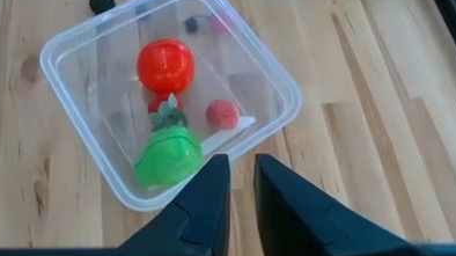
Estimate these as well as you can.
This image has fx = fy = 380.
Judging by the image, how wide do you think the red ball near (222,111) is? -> approx. 3.2 cm
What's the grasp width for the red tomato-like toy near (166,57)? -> approx. 5.2 cm
